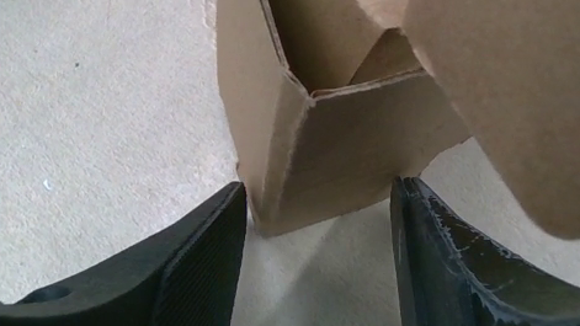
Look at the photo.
(1) whats the distance to the cardboard at (325, 142) from the gripper fingers
Solution: about 0.047 meters
